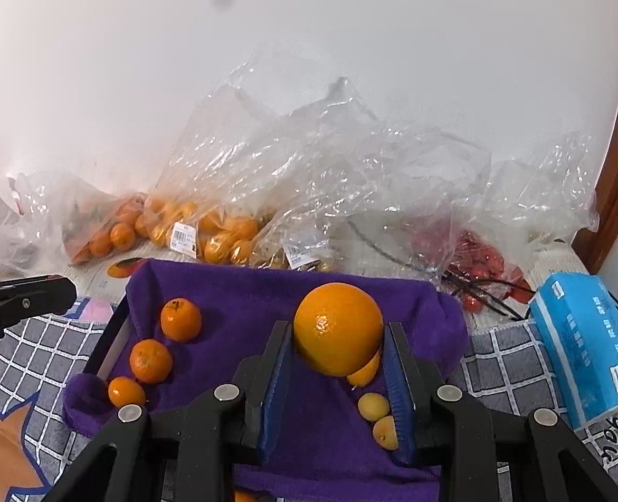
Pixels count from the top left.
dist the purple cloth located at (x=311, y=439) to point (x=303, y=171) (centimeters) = 26.7
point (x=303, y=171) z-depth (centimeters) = 35.1
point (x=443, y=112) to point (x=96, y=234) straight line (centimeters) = 50.4
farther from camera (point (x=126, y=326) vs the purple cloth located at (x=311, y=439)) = point (x=126, y=326)
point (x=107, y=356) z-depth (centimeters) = 27.2
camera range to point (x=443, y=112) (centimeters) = 36.4
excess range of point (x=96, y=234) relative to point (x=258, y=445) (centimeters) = 33.5
